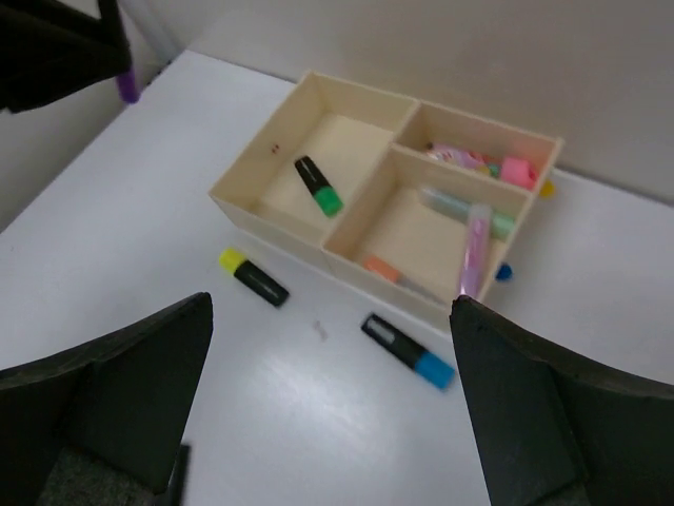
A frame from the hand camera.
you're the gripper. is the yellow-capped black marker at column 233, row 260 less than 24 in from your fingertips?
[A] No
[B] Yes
B
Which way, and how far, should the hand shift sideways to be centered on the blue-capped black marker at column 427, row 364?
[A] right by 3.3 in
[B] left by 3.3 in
A
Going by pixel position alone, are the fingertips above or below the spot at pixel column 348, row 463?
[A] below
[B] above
B
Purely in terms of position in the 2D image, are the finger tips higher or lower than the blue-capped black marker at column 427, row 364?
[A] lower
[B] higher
B
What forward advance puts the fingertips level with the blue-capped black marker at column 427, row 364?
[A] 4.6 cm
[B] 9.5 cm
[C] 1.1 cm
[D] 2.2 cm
B
